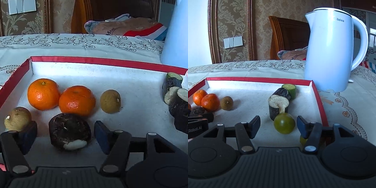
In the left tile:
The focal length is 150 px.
(1) Between the longan at pixel <110, 101> and the red-rimmed tray at pixel <108, 62>, how much farther out is the latter (m)?
Solution: 0.072 m
(2) Is the spot at <91, 28> or is the spot at <20, 86> the farther one from the camera?
Solution: The spot at <91, 28>
(3) I want to know how far the spot at <142, 14> is from the camera. (in m)
Solution: 1.845 m
(4) From where the camera sits, does the spot at <57, 53> lie nearer than the spot at <24, 89>? Yes or no?
Solution: No
(5) Compare the depth of the spot at <64, 113> and the spot at <184, 72>; which is closer to the camera?
Solution: The spot at <64, 113>
(6) How far off is the longan at pixel <110, 101> from the red-rimmed tray at pixel <108, 62> (m)?
Solution: 0.095 m
